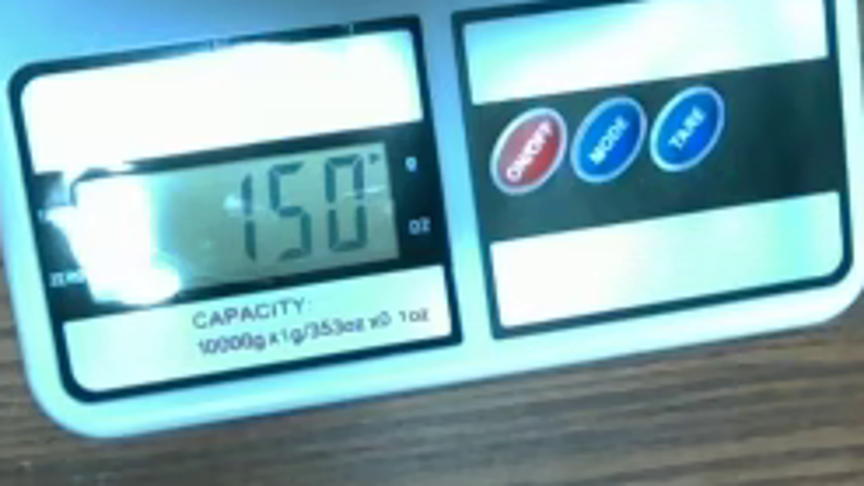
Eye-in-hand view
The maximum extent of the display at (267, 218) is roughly 5.3 cm.
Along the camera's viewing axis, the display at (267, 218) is 19.1 cm out.
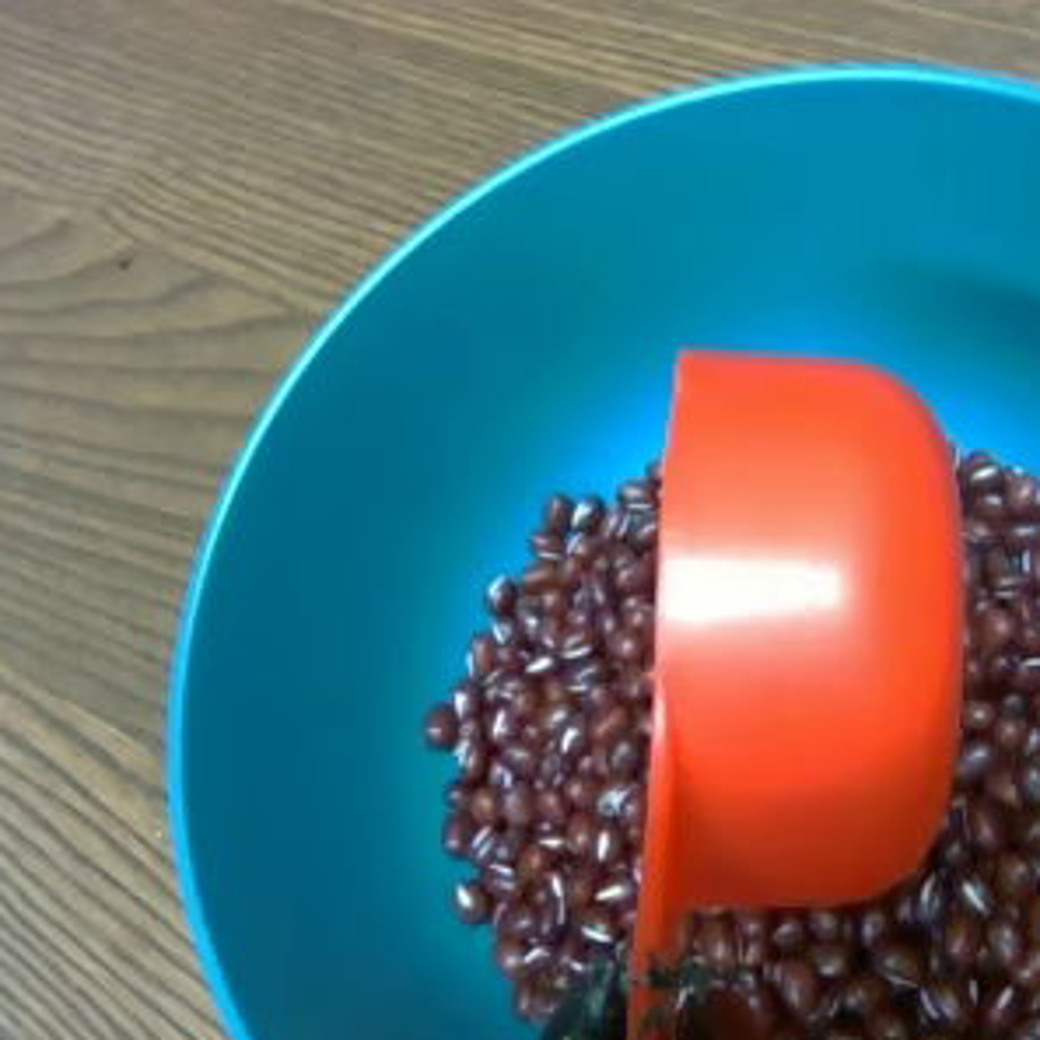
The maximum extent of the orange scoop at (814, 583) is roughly 5.5 cm.
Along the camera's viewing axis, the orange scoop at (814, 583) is 10.1 cm out.
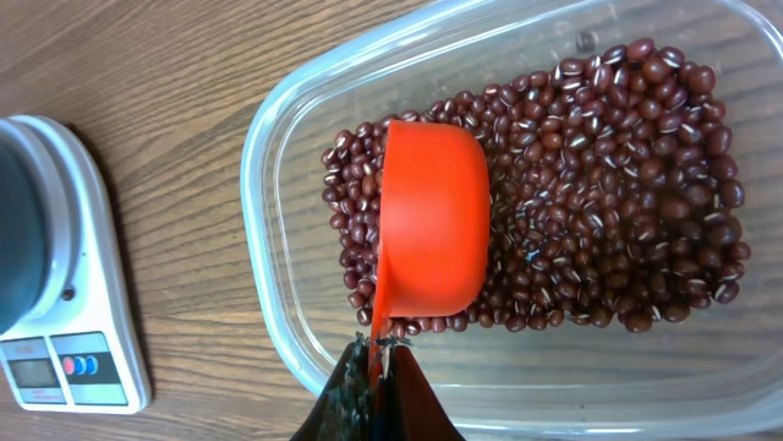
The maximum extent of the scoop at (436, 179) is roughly 5.5 cm.
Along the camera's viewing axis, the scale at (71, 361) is 28.4 cm out.
